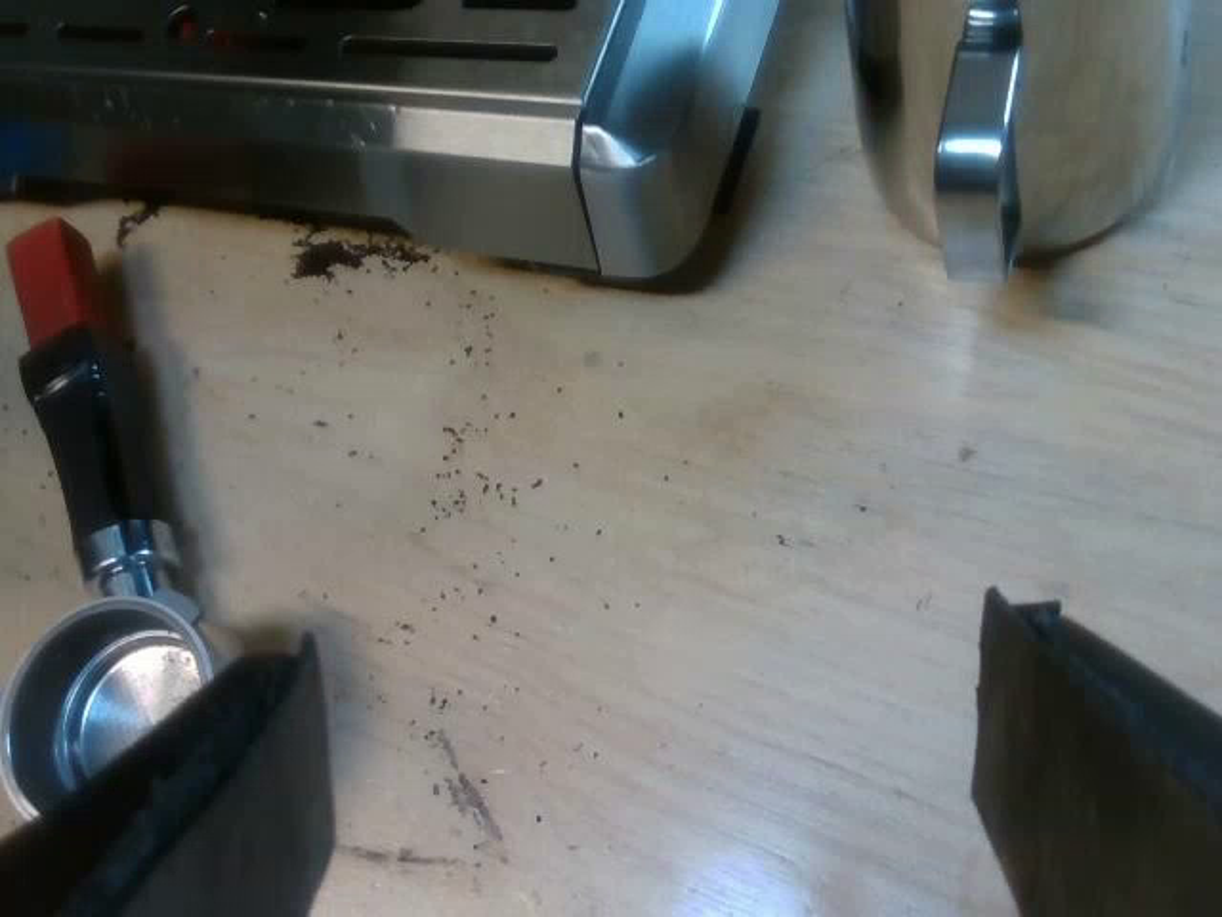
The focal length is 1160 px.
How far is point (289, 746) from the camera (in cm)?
9.4
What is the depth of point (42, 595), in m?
0.355
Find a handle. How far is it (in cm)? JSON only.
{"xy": [974, 163], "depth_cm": 22.3}
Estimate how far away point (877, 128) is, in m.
0.288
